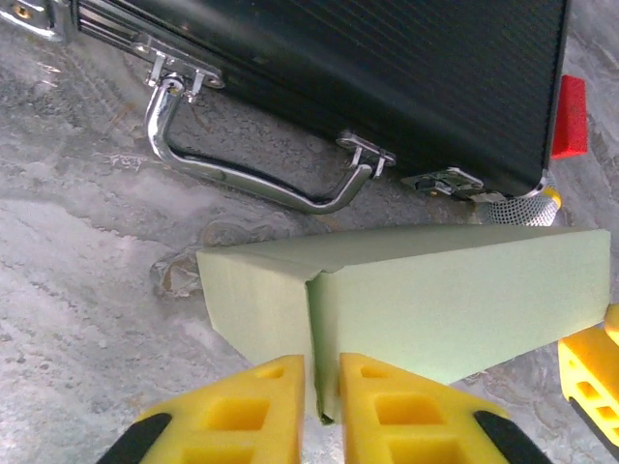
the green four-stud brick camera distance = no green four-stud brick in this image
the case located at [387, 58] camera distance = 15.4 centimetres
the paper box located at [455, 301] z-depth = 11.8 centimetres
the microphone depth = 23.9 centimetres
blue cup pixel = not in this picture
